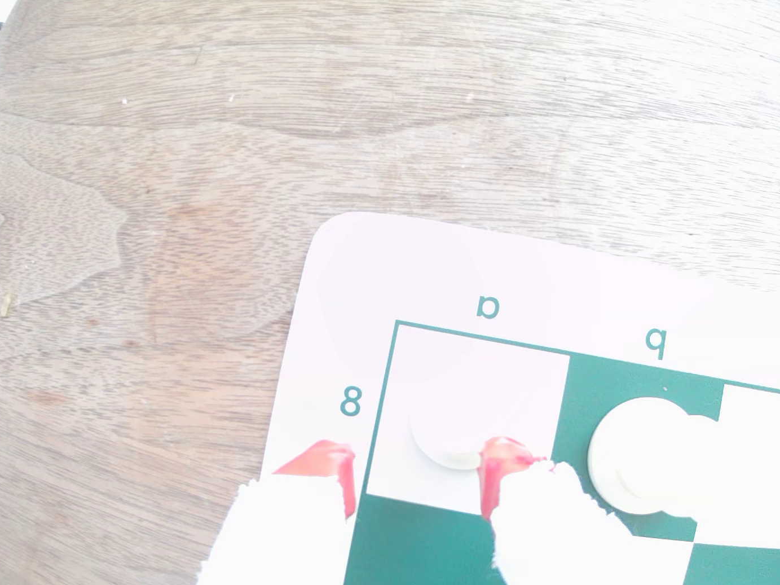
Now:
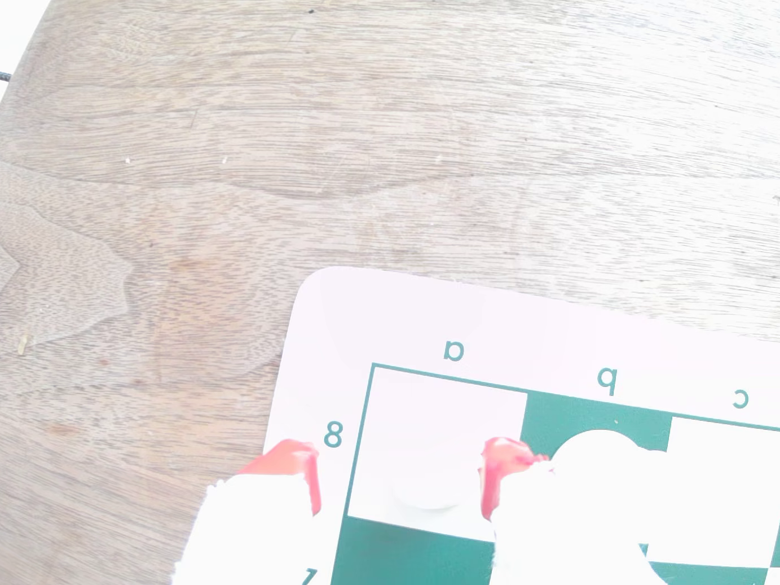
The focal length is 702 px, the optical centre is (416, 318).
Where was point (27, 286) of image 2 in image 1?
[12, 241]
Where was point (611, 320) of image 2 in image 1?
[659, 276]
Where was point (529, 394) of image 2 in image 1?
[572, 357]
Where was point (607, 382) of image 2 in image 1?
[656, 345]
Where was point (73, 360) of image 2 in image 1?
[59, 320]
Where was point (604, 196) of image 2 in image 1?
[649, 142]
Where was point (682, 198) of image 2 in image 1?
[731, 149]
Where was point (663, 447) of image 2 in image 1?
[715, 417]
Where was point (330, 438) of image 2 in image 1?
[347, 406]
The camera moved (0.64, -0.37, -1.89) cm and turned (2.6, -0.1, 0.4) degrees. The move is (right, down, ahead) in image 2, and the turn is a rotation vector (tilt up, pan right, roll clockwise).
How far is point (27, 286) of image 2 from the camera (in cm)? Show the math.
Match in image 1: (12, 241)
Lens distortion: too large to triangulate
Estimated depth ≈ 18.1 cm
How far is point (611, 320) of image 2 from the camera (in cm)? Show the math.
Match in image 1: (659, 276)
Lens distortion: too large to triangulate
Estimated depth ≈ 16.6 cm
